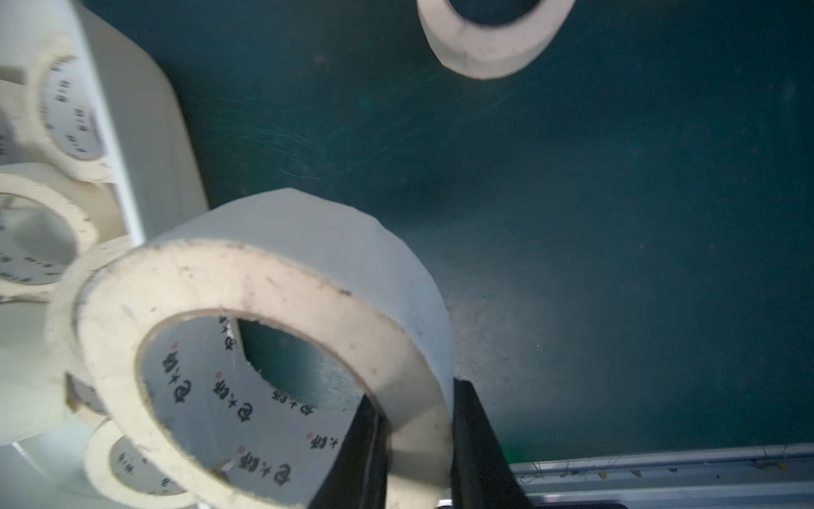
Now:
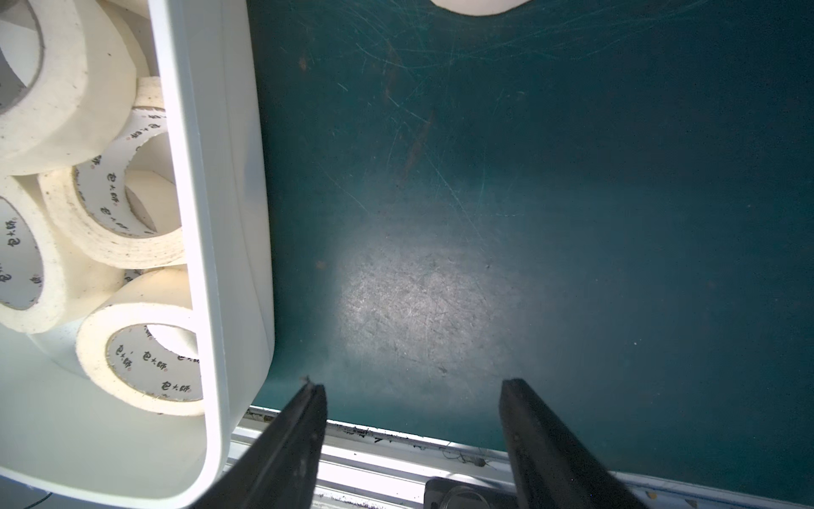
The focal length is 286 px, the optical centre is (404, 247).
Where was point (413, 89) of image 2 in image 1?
[327, 192]
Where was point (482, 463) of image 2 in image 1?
hidden
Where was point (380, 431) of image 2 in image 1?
hidden
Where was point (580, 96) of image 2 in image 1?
[445, 173]
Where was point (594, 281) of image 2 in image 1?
[496, 304]
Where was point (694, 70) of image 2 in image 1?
[516, 140]
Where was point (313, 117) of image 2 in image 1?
hidden
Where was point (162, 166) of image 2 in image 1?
hidden
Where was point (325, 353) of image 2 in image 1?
hidden
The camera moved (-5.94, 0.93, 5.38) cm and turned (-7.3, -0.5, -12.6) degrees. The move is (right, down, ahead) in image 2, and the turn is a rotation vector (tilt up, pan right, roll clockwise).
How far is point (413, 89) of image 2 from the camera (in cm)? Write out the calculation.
Same point in image 1: (327, 192)
Lens distortion: small, but non-square pixels can throw off triangulation
Depth ~ 19.9 cm
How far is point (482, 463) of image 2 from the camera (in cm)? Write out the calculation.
Same point in image 1: hidden, so can't triangulate
Depth ~ 24.6 cm
